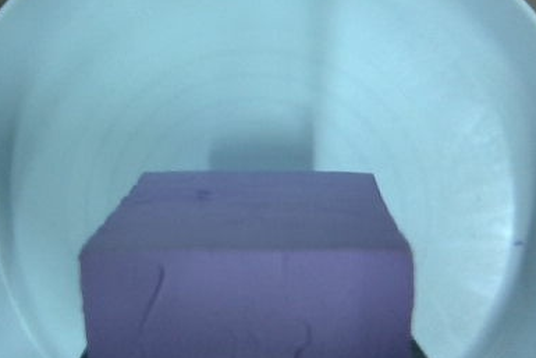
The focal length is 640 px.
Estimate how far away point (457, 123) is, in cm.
18.7
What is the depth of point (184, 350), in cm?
11.9
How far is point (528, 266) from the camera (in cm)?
18.9
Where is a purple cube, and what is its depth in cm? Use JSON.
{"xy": [245, 321], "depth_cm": 11.7}
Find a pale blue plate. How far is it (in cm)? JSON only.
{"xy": [98, 201], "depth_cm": 19.9}
